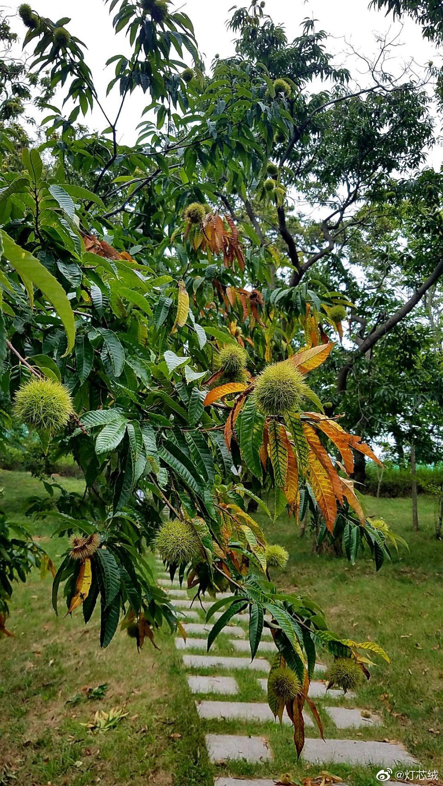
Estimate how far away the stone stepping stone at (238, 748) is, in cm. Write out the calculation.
Edge pixels: (206, 748), (270, 748)
Actual size ≈ 32.7 cm
Apparent size = 270 - 206 = 64 px
Focal length ≈ 480 px
Distance from the camera = focal length · actual size / apparent size = 480 · 32.7 / 64 = 245.3 cm
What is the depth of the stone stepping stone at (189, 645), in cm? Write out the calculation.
Edge pixels: (175, 644), (207, 644)
Actual size ≈ 25.4 cm
Apparent size = 207 - 175 = 32 px
Distance from the camera = focal length · actual size / apparent size = 480 · 25.4 / 32 = 381.0 cm
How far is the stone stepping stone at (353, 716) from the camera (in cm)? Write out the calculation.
Edge pixels: (330, 717), (381, 719)
Actual size ≈ 31.5 cm
Apparent size = √((381 - 330)² + (719 - 717)²) = 51 px
Distance from the camera = focal length · actual size / apparent size = 480 · 31.5 / 51 = 296.5 cm
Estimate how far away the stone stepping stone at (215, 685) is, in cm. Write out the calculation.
Edge pixels: (188, 684), (238, 686)
Actual size ≈ 33.0 cm
Apparent size = √((238 - 188)² + (686 - 684)²) = 50 px
Distance from the camera = focal length · actual size / apparent size = 480 · 33.0 / 50 = 316.8 cm
